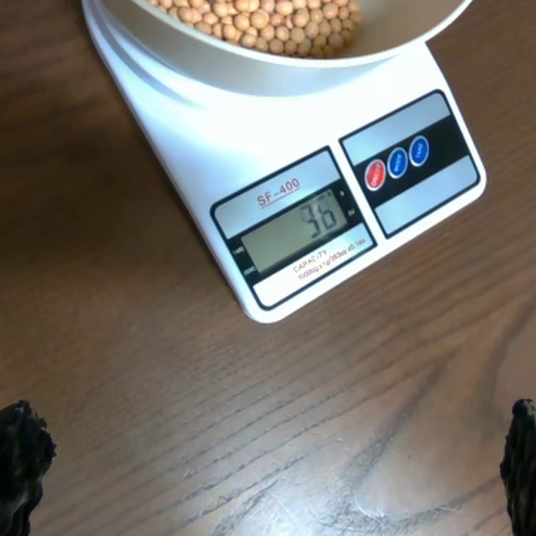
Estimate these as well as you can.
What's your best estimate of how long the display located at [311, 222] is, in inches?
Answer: 2.0
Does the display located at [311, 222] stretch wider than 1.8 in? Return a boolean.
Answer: false
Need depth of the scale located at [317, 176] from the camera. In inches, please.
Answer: 9.1
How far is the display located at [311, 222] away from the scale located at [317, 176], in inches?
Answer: 0.9
